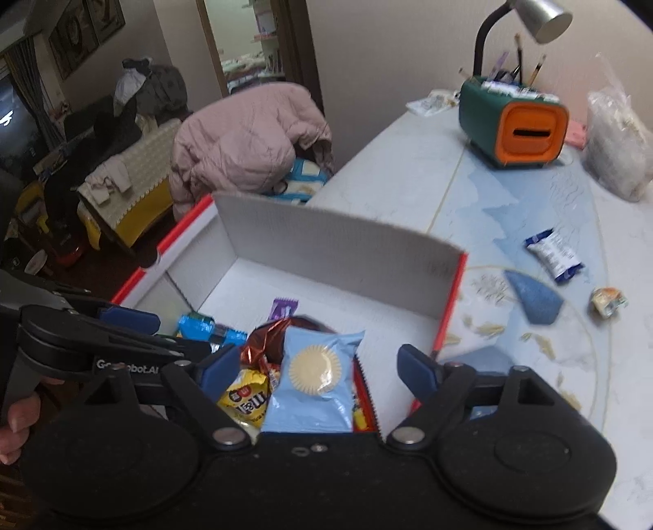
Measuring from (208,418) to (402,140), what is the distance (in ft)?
2.032

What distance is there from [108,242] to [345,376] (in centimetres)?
181.6

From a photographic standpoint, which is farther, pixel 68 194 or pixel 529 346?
pixel 68 194

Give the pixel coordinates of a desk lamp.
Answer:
(539, 15)

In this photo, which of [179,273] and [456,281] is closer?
[456,281]

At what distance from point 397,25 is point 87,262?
2.175 metres

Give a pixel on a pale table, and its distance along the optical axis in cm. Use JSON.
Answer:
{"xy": [408, 174], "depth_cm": 47.8}

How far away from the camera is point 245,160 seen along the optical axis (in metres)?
0.811

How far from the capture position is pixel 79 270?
159.4 cm

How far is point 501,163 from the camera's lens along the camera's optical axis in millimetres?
444

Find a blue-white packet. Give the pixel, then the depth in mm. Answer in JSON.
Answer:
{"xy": [552, 254], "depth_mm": 314}

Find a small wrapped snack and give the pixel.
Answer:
[609, 302]

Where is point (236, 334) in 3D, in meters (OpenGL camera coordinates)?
(-0.079, -0.053, -0.274)

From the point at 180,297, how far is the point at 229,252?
3.66 inches

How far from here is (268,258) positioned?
370mm

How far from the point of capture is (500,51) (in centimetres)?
60.4

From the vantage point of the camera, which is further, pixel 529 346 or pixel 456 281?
pixel 529 346

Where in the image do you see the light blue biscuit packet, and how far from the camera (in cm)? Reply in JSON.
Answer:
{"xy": [315, 380], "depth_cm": 19.4}

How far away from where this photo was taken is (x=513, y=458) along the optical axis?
0.043 m

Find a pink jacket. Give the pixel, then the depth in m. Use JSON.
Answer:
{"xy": [244, 138], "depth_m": 0.829}

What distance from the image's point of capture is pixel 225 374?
10.9 centimetres

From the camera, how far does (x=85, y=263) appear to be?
1624 millimetres

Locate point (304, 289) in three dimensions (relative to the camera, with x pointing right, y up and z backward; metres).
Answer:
(-0.019, -0.014, -0.353)
